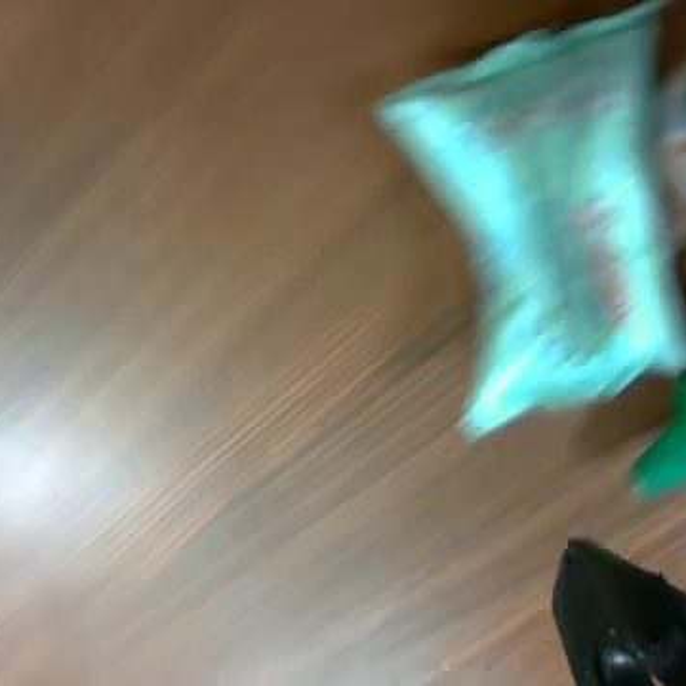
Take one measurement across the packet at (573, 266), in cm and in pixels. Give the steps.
Real span: about 12.1 cm
Edge pixels: (513, 42), (608, 396)
Span in the image = sqrt((608 - 513)^2 + (396 - 42)^2) = 367 px
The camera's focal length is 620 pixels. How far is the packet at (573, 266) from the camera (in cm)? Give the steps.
Depth = focal length * real span / span in the image = 620 * 12.1 / 367 = 20.4 cm
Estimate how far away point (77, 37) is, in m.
0.246
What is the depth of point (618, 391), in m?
0.239
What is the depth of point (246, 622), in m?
0.298
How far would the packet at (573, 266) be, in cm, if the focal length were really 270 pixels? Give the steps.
Depth = focal length * real span / span in the image = 270 * 12.1 / 367 = 8.9 cm
